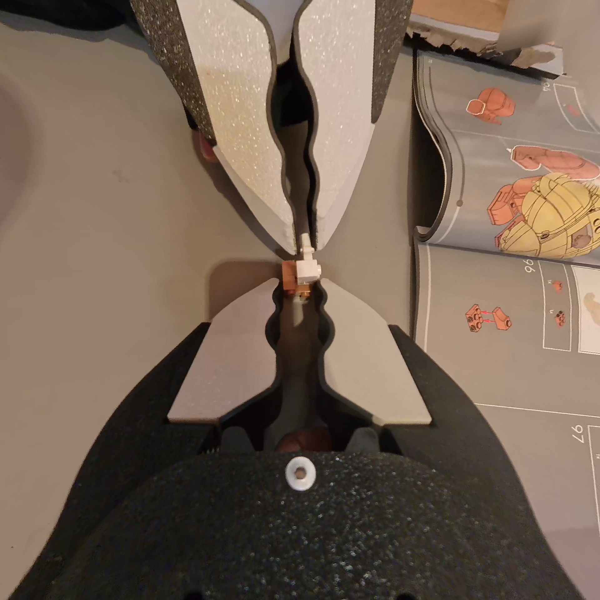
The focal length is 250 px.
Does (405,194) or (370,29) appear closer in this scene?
(370,29)

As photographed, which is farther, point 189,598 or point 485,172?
point 485,172

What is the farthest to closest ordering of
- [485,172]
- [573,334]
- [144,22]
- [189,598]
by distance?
[573,334] > [485,172] > [144,22] > [189,598]

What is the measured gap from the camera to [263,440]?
130mm

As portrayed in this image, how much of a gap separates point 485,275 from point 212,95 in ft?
0.548

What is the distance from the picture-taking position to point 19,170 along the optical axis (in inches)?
5.90

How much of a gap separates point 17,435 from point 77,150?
16.2cm

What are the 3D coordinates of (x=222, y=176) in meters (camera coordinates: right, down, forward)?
(-0.049, -0.079, 0.160)

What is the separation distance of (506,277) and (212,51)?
0.602ft

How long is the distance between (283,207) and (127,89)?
158 mm

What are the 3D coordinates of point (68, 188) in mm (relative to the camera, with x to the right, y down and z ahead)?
(-138, -66, 150)

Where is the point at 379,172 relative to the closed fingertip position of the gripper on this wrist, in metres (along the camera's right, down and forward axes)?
(0.054, -0.076, 0.026)

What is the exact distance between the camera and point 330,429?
5.21 inches

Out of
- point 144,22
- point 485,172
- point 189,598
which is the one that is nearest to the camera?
point 189,598

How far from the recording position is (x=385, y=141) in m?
0.175

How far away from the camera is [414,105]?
18.3 centimetres

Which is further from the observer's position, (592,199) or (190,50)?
(592,199)

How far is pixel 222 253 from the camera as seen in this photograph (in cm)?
15.0

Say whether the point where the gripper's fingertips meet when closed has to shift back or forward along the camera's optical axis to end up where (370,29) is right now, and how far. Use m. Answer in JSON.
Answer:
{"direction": "back", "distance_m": 0.058}

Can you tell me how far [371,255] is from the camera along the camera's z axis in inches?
6.19

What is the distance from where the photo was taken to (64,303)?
13.7cm

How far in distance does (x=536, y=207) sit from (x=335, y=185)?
0.108 m

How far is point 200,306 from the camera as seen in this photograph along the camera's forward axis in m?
0.143

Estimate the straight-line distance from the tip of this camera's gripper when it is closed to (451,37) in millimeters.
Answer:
205

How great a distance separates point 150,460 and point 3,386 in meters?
0.138

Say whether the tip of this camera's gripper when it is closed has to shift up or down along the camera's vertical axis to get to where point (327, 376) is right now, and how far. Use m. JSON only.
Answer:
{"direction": "down", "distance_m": 0.032}

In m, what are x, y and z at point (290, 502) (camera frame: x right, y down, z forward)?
(-0.002, 0.037, 0.046)
